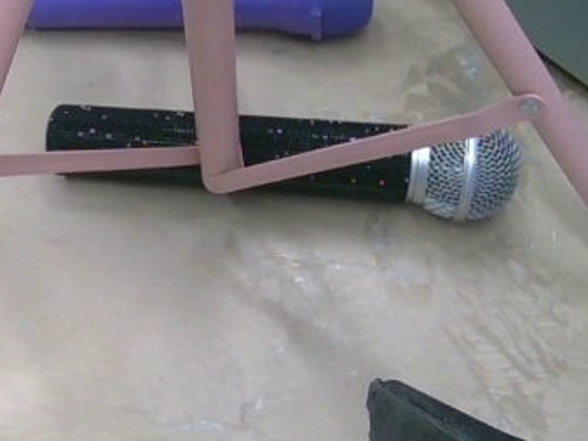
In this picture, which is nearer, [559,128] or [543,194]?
[559,128]

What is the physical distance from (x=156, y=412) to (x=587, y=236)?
226 millimetres

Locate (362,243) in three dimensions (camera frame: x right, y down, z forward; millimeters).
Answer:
(32, 11, 393)

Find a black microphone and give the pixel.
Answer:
(253, 152)

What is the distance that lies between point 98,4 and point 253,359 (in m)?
0.243

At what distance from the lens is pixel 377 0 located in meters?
0.493

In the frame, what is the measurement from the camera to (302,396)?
346mm

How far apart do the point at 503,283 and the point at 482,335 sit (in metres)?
0.031

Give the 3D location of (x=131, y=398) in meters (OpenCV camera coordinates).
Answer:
(-0.075, 0.082, 0.341)

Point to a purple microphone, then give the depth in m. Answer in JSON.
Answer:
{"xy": [140, 2], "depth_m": 0.451}

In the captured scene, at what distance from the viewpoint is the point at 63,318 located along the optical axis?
1.187 feet

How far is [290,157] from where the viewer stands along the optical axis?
13.57 inches

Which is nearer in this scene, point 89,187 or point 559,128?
point 559,128

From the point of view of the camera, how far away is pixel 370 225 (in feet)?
1.306

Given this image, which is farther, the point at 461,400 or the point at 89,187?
the point at 89,187

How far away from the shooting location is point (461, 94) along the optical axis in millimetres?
449

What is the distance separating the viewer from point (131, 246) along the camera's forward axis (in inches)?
15.19

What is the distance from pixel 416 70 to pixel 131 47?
6.80 inches

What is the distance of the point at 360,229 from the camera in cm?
39.7
